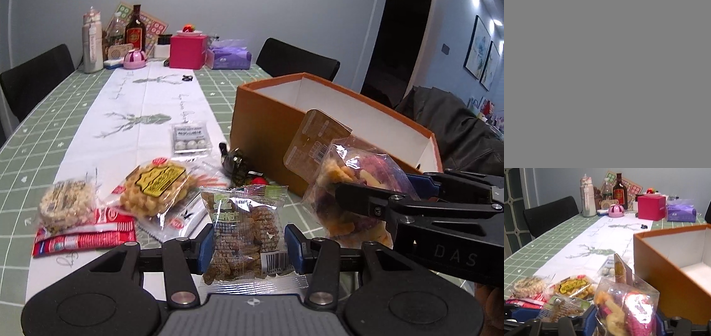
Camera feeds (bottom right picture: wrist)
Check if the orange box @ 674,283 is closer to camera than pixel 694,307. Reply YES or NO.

NO

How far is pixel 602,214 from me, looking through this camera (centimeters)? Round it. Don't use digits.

one hundred two centimetres

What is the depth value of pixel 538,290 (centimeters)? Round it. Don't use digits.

thirty-seven centimetres

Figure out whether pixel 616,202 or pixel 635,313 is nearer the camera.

pixel 635,313

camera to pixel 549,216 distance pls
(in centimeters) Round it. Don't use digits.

ninety-seven centimetres

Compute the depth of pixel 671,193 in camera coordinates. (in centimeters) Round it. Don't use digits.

one hundred four centimetres

